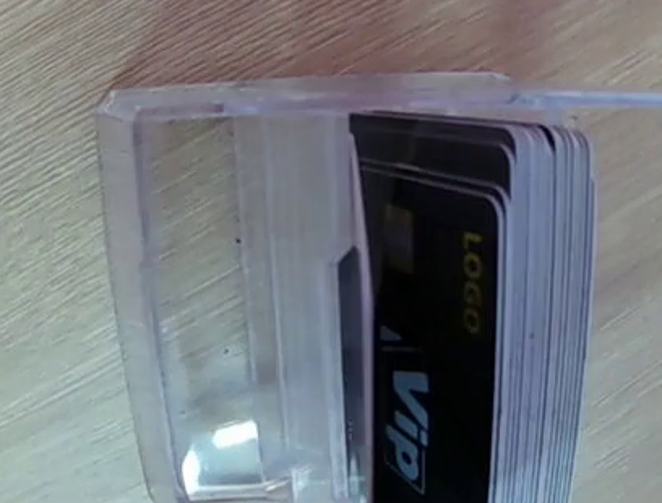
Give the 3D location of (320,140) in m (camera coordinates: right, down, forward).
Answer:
(-0.002, -0.024, 0.148)

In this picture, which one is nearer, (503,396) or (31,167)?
(503,396)

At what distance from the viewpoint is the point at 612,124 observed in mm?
159

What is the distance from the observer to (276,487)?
6.81 inches

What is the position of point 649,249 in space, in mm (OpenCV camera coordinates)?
(85, 0, 168)

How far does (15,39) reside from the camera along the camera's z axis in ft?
0.463

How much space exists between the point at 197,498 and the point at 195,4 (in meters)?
0.125

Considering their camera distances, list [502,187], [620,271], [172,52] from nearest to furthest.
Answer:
[502,187] → [172,52] → [620,271]

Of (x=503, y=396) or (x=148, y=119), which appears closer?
(x=503, y=396)

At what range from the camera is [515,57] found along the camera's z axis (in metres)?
0.153

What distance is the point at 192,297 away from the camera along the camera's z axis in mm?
160

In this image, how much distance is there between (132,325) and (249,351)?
1.15 inches

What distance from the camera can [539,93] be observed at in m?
0.149

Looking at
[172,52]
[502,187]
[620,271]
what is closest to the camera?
[502,187]

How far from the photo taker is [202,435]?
0.553 ft

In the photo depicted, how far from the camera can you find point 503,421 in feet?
0.289

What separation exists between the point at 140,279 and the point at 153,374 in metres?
0.024

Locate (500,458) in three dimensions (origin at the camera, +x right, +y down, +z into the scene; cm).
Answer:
(2.3, 2.9, 8.9)

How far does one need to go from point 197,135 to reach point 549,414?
99mm

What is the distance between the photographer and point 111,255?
15.6 centimetres

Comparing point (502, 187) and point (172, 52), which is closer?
point (502, 187)

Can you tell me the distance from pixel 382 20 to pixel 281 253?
0.058 meters

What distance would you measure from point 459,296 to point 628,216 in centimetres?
9.7
